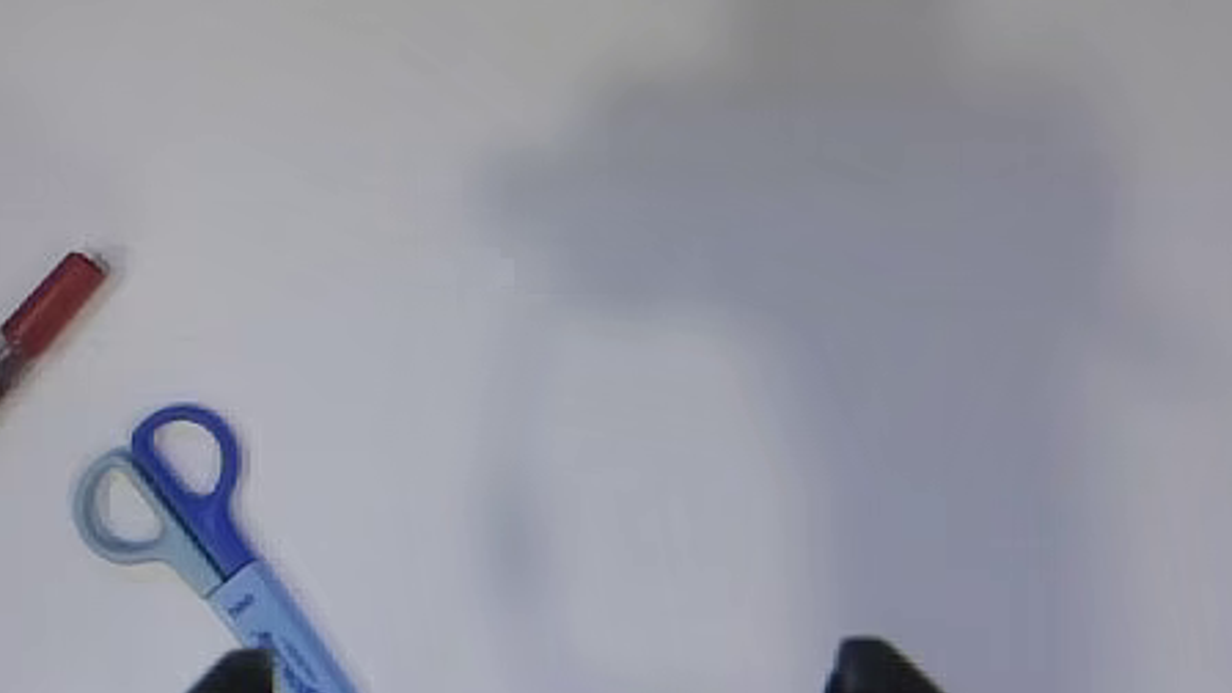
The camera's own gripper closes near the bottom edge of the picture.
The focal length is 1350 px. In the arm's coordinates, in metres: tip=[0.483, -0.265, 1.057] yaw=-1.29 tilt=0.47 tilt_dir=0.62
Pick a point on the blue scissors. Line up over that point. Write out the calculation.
Blue scissors: at (199, 540)
Where the gripper would land: (678, 497)
Offset right in the image: about -0.142 m
Offset up in the image: about -0.013 m
Image right, in the arm's axes = (cos(yaw), sin(yaw)) = (cos(-1.29), sin(-1.29)) = (0.277, -0.961)
Image up, in the arm's axes = (-sin(yaw), cos(yaw)) = (0.961, 0.277)
Move = offset right * image right + offset up * image up = -0.142 * (0.277, -0.961) + (-0.013) * (0.961, 0.277) = (-0.052, 0.133) m
Goal = tip + move = (0.483, -0.265) + (-0.052, 0.133) = (0.431, -0.132) m
Length of the move = sqrt((-0.052)^2 + 0.133^2) = 0.143 m
Lined up before the move (within 0.02 m)? 0.143 >= 0.02, so no
